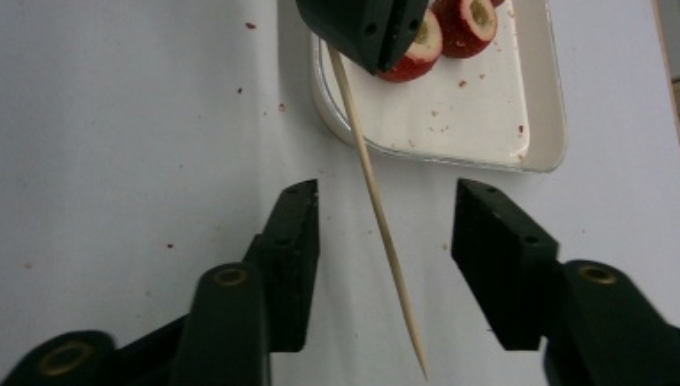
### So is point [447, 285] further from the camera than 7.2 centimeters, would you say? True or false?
True

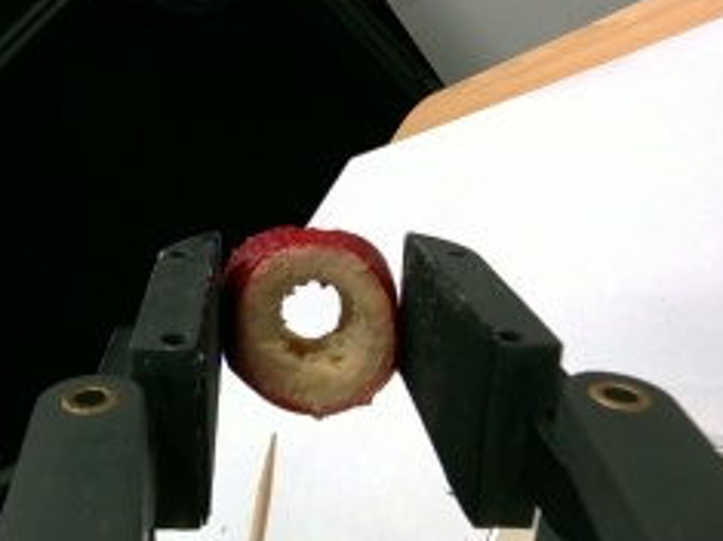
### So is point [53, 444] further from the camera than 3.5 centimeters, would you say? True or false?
True

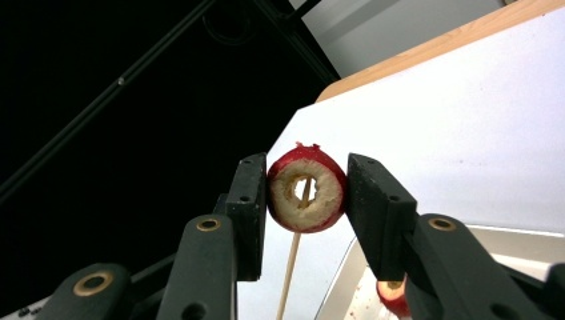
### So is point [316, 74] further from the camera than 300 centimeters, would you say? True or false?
False

